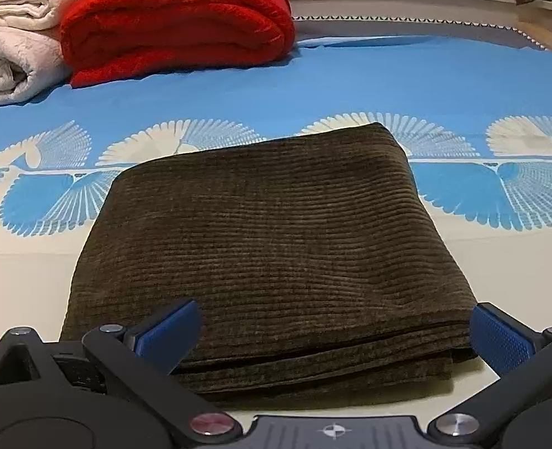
A string stretched from the pants at (x=273, y=255) to the point at (x=519, y=44) would measure 1.141 m.
The pants at (x=273, y=255) sits 0.330 m from the camera.
From the lens, the point at (x=312, y=367) is about 0.253 m away.
In terms of distance to the camera, between the point at (x=353, y=98) and the point at (x=155, y=263) the larger belongs to the point at (x=353, y=98).
